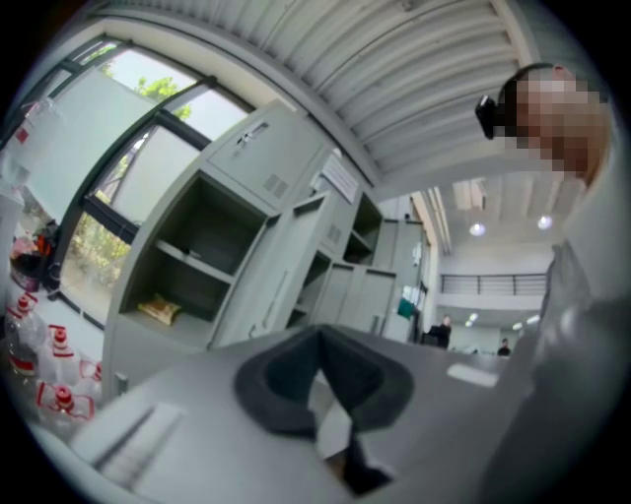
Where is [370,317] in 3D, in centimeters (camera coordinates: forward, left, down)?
(42.8, -16.7, 20.4)

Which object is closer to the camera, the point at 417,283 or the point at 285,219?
the point at 285,219

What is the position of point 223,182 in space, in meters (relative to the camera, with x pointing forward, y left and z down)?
(0.349, 0.258, -0.194)

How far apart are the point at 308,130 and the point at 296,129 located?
6.6 centimetres

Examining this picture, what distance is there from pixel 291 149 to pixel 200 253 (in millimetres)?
620

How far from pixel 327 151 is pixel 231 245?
0.66 metres

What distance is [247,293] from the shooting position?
0.27 metres

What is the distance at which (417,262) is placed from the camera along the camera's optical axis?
2.280 feet

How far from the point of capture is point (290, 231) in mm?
307

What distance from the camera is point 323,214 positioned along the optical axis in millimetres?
236

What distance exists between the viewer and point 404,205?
244.5 cm

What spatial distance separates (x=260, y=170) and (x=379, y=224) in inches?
30.81

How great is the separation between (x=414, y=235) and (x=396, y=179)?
1049 millimetres

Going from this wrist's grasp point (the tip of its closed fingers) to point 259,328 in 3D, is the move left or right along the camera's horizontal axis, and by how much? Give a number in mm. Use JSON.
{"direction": "left", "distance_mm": 95}

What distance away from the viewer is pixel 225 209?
1.690ft

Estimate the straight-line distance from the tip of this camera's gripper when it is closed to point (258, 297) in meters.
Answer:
0.19

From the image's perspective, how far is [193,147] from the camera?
2.696ft

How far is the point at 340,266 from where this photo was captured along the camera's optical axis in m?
0.56

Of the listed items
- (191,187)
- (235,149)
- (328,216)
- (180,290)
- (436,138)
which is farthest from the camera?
(436,138)

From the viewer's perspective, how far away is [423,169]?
1.22m

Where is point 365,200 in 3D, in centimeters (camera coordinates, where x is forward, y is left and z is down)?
(81.9, -28.4, -30.6)

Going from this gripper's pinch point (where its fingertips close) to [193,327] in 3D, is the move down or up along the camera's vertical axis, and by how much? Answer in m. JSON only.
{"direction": "down", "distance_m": 0.195}

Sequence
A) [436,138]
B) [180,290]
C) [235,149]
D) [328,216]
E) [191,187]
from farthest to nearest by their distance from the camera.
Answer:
[436,138], [180,290], [235,149], [191,187], [328,216]

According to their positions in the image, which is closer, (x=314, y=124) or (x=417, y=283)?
(x=417, y=283)

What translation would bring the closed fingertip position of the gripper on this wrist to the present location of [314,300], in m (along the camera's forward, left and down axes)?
(0.474, 0.019, 0.143)

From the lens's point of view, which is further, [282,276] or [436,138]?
[436,138]

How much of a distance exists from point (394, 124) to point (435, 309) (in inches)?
233.64
